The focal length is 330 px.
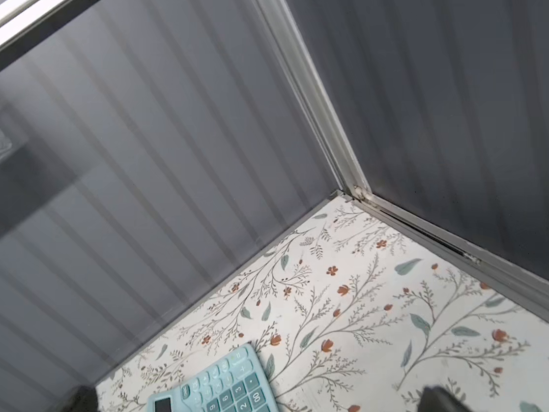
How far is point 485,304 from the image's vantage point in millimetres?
327

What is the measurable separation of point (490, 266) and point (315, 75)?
341 mm

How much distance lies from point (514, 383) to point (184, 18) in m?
0.534

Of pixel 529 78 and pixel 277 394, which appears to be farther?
pixel 277 394

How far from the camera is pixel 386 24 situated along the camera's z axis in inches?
12.97

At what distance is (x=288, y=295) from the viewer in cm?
47.5

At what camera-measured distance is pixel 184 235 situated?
56.4cm

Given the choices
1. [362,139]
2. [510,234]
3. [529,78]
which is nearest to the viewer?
[529,78]

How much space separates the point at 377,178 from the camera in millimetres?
563

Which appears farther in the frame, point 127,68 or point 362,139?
point 362,139

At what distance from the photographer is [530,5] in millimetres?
215

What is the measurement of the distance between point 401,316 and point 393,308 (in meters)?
0.015

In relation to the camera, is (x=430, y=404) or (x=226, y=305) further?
(x=226, y=305)

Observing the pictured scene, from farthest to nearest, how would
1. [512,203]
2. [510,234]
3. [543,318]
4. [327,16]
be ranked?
1. [327,16]
2. [510,234]
3. [512,203]
4. [543,318]

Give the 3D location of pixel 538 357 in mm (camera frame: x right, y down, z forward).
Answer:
(212, 115, 275)

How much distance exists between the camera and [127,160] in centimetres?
49.5

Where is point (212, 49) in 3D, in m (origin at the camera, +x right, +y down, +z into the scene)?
(-0.094, -0.217, 0.492)

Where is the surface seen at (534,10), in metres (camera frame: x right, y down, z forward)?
(0.159, -0.112, 0.214)

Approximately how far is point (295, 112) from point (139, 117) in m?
0.250

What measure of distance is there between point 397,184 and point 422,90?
0.639 feet

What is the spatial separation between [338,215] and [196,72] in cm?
30.5

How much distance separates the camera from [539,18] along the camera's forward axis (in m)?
0.214

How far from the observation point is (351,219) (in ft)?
1.731
